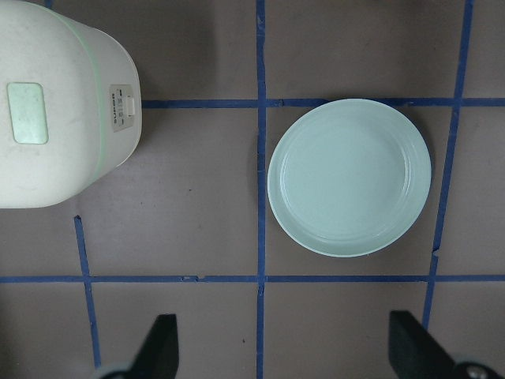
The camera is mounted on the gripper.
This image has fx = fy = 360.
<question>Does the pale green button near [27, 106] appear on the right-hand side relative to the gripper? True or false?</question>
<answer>false</answer>
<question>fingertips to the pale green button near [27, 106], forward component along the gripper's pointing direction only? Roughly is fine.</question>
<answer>around 12 cm</answer>
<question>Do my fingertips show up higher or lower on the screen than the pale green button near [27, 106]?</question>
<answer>lower</answer>
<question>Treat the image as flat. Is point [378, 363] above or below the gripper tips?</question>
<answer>below</answer>
